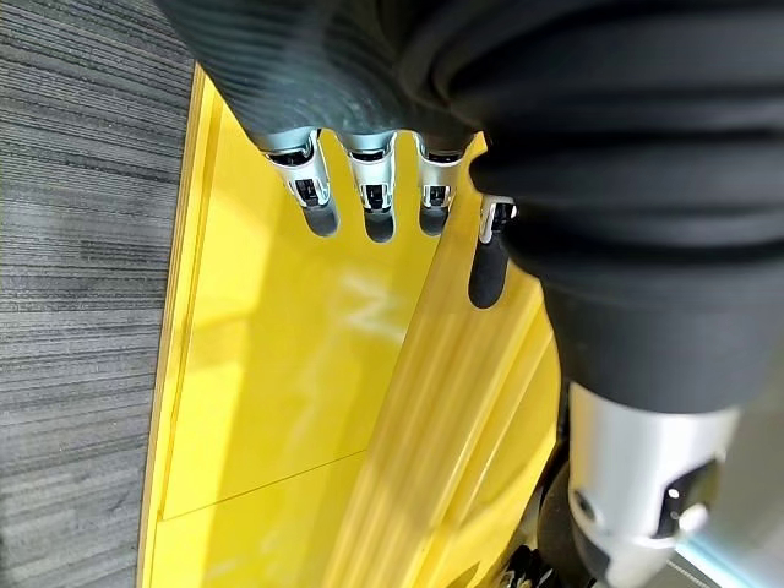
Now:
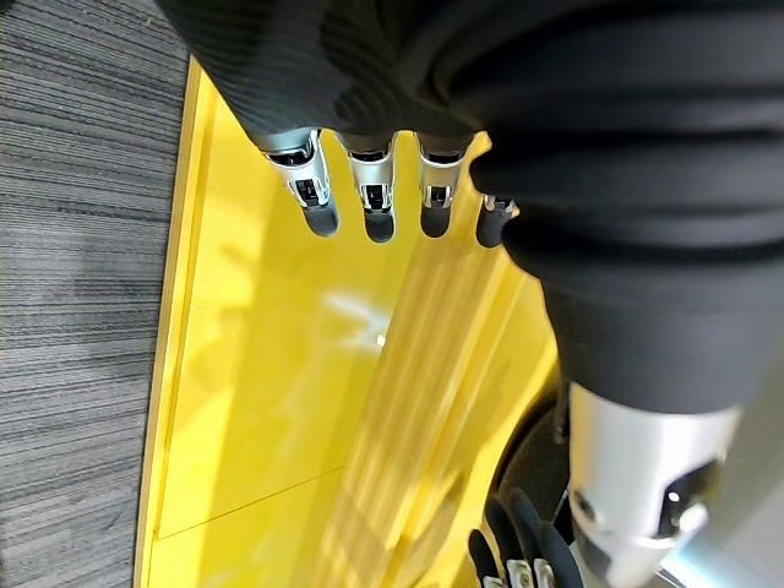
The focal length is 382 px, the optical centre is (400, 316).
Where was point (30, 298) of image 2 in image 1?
[34, 258]
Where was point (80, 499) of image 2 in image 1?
[84, 477]
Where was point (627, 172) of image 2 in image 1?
on the gripper
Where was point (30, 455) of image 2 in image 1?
[32, 427]
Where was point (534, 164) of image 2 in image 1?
on the gripper
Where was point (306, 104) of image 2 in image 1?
on the gripper
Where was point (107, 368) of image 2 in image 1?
[114, 338]
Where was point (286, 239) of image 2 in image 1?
hidden
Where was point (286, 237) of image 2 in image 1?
hidden
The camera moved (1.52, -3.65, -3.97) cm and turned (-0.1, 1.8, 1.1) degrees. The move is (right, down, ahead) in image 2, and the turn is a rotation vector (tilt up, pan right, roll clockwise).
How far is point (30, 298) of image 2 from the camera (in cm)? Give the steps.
Same point in image 1: (34, 258)
Lens distortion: small
Without the rotation = (34, 258) rotated by (0.1, -1.8, -1.1) degrees = (9, 263)
Shift in y = 263 - 298 = -35 px
Pixels from centre = 263 - 316 = -53 px
Depth = (focal length · move down - pixels from centre · move ahead) / shift = (382 · (-3.65) - (-53) · (-3.97)) / (-35) = (-1394.3 - 210.41) / (-35) = -1604.71 / (-35) = 45.8 cm
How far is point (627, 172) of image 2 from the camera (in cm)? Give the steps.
Same point in image 1: it moves with the camera, so can't triangulate
Estimated depth ≈ 4.5 cm
